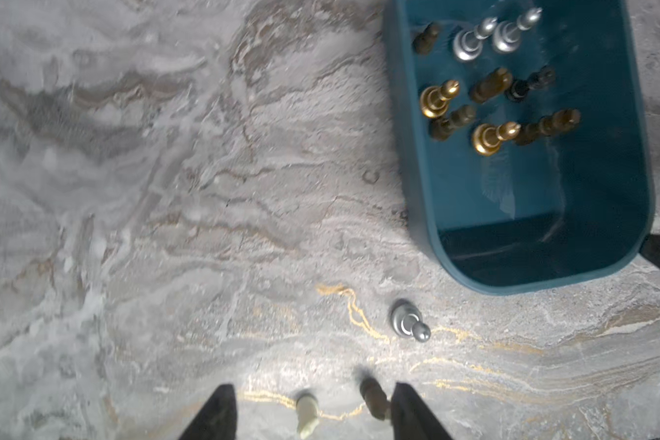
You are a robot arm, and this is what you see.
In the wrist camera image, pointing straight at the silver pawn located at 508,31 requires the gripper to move up.
